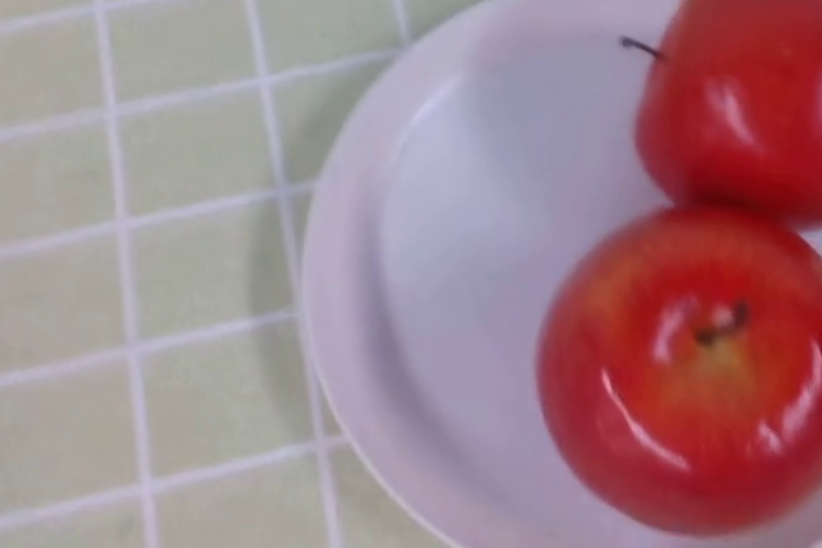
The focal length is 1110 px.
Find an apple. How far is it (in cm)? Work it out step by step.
Position in the image: (700, 356)
Edges: (588, 485), (817, 255)
Size in the image = sqrt((817 - 588)^2 + (485 - 255)^2) = 325 px
Physical size: about 7.9 cm
Distance from the camera = focal length * physical size / size in the image = 1110 * 7.9 / 325 = 27.0 cm
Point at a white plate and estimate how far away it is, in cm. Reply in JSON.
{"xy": [480, 167], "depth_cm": 34.7}
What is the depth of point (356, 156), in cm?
33.7
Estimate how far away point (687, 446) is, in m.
0.25
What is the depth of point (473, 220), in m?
0.34
